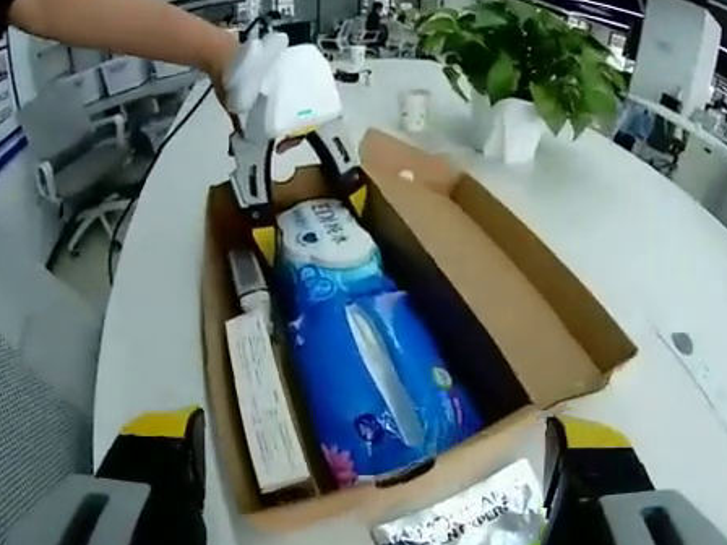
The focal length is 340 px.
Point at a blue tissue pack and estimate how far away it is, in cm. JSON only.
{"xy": [385, 403], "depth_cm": 18.0}
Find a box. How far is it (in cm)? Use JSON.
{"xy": [468, 300], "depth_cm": 20.4}
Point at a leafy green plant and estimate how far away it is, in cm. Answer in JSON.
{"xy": [515, 51], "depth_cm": 43.4}
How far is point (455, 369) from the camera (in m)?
0.21
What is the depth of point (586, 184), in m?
0.56
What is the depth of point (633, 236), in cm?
43.5
